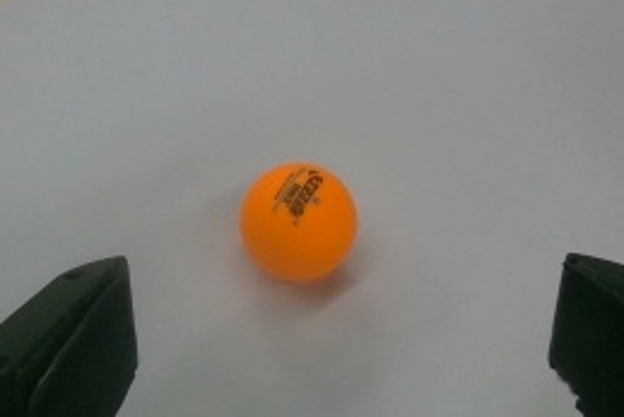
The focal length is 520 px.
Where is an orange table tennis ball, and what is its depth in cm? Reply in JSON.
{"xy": [299, 225], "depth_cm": 16.1}
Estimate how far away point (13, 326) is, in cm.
7.4
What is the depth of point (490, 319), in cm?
19.1
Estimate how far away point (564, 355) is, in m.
0.080
